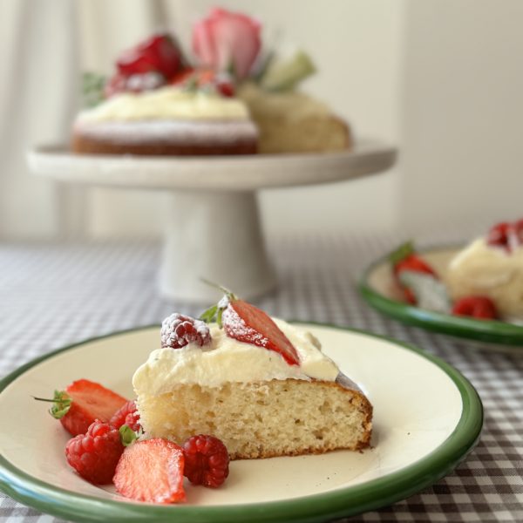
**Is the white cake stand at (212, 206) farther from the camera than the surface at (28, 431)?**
Yep.

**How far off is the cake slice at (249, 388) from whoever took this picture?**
Roughly 49.7 cm.

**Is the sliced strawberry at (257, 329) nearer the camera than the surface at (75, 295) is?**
Yep.

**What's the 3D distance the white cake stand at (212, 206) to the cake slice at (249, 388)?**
Roughly 32.9 cm.

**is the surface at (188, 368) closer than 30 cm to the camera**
Nope.

